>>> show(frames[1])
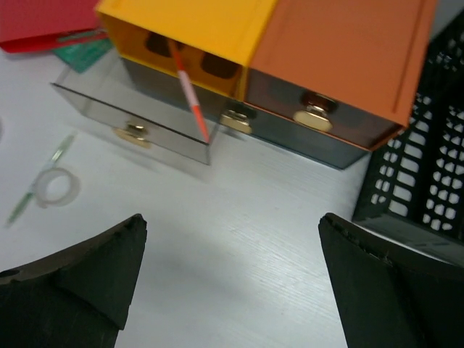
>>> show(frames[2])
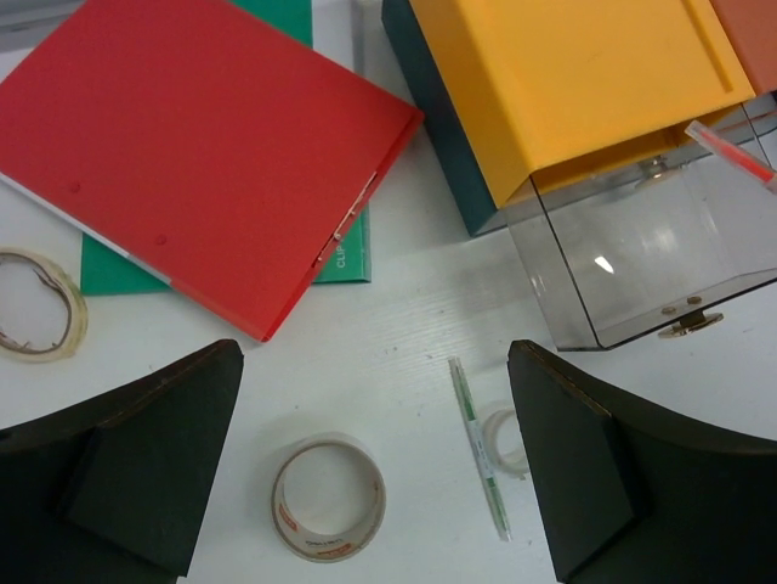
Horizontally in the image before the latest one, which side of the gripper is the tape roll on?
left
